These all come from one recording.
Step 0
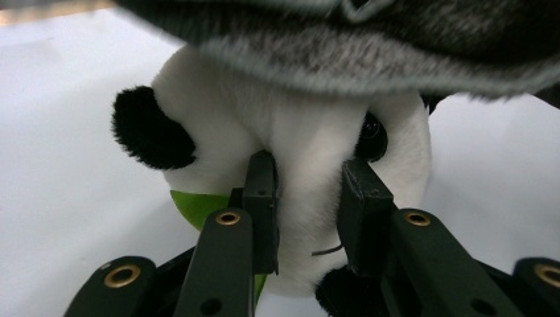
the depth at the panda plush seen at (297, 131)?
Around 9.3 centimetres
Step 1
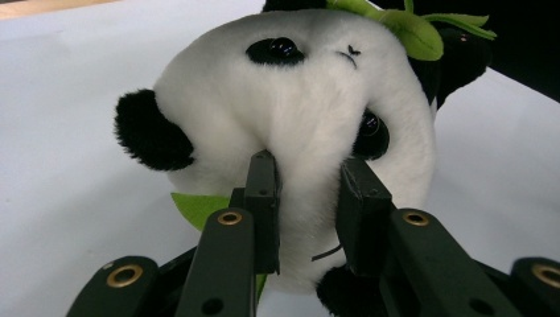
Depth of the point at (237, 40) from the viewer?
Around 11.2 centimetres
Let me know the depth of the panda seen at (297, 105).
Around 11.8 centimetres
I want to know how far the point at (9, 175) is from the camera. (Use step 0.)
Around 17.7 centimetres
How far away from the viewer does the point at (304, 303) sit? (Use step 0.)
Around 16.9 centimetres
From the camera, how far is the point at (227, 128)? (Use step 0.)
Around 10.4 centimetres
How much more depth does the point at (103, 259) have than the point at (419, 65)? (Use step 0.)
Around 7.4 centimetres
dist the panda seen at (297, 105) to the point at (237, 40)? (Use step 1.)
Around 3.5 centimetres
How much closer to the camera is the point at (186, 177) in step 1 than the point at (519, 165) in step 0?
19.1 centimetres
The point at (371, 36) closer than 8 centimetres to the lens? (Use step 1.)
No
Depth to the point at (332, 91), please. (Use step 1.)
Around 11.8 centimetres
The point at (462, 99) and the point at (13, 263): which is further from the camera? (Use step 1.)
The point at (462, 99)
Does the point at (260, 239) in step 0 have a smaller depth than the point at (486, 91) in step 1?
Yes
